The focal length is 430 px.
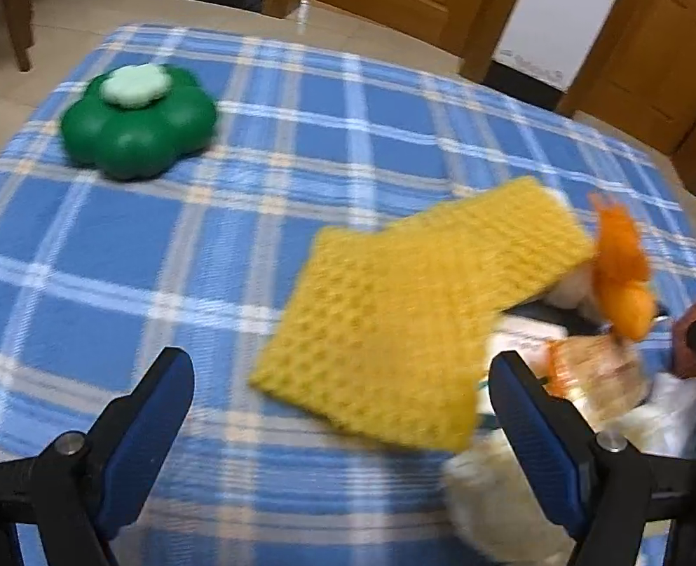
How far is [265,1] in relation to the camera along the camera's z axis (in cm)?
151.5

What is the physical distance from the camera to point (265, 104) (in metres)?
0.27

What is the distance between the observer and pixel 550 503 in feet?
0.24

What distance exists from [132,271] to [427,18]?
191.4 centimetres

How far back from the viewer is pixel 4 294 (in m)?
0.15

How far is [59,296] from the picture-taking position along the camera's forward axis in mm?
159

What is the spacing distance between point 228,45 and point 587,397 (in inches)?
13.57

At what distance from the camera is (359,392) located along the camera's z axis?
5.70 inches

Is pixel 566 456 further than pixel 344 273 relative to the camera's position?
No

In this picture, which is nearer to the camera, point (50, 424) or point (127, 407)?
point (127, 407)

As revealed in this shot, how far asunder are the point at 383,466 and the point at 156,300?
0.12m

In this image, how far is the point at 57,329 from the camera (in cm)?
15.2

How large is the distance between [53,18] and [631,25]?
8.469 ft

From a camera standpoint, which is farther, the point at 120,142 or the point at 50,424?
the point at 120,142

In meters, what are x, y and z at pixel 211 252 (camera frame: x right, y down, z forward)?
(-0.063, -0.014, 0.192)

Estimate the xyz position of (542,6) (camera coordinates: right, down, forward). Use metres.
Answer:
(0.753, -1.027, 1.267)

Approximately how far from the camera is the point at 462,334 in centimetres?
14.3
